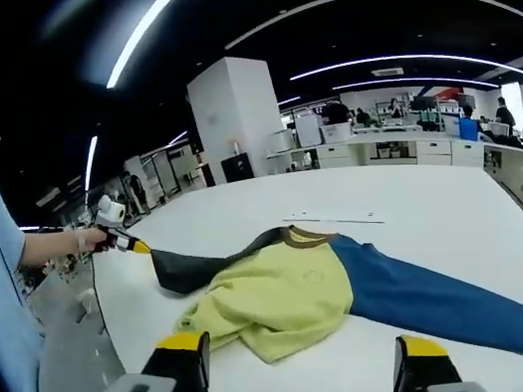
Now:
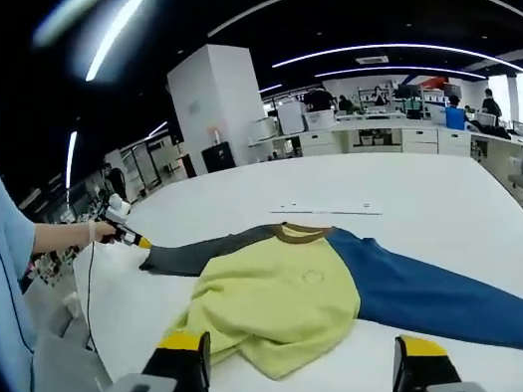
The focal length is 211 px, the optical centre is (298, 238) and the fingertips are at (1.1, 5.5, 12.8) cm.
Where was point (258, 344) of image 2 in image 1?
[257, 332]
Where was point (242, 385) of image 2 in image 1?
[240, 368]
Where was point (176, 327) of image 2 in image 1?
[186, 315]
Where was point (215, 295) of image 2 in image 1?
[224, 291]
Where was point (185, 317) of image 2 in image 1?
[196, 307]
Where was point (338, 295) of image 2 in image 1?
[333, 293]
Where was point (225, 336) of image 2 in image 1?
[229, 323]
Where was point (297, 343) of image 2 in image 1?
[292, 331]
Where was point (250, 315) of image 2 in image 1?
[253, 306]
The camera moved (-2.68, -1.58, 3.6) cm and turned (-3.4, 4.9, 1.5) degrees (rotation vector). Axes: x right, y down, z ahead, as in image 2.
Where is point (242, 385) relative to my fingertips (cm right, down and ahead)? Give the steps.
In image 1: (240, 368)
Lens distortion: too large to triangulate
Estimated depth ~ 20.4 cm
Right of the camera ~ -6.9 cm
Down from the camera ~ 18.0 cm
From the fingertips = (right, down, depth) - fingertips = (-6.9, 18.0, 20.4) - (1.1, 5.5, 12.8) = (-8.0, 12.5, 7.6) cm
Would closing now pinch that exact spot? no
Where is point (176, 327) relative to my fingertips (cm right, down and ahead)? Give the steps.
In image 1: (186, 315)
Lens distortion: too large to triangulate
Estimated depth ~ 24.8 cm
Right of the camera ~ -17.7 cm
Down from the camera ~ 13.0 cm
From the fingertips = (right, down, depth) - fingertips = (-17.7, 13.0, 24.8) - (1.1, 5.5, 12.8) = (-18.8, 7.5, 12.0) cm
Would closing now pinch that exact spot? no
